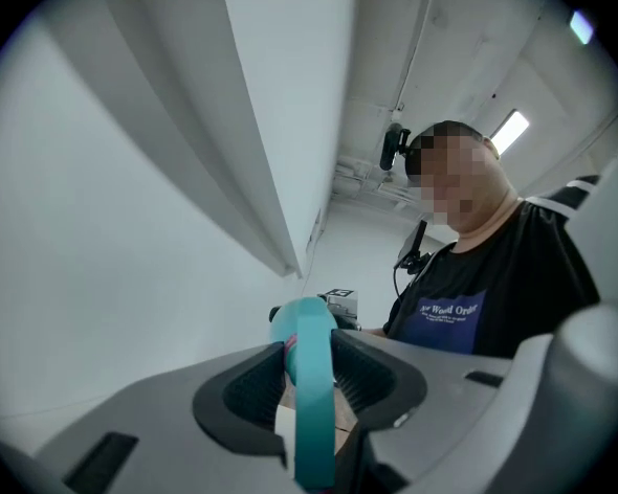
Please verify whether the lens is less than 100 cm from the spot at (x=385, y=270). nope
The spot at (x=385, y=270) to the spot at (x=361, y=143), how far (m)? 1.864 m
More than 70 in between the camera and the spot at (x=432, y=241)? yep
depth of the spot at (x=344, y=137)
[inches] 66.6 in
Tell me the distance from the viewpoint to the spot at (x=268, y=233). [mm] 894 mm
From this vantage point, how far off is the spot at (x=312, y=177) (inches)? 35.1 in
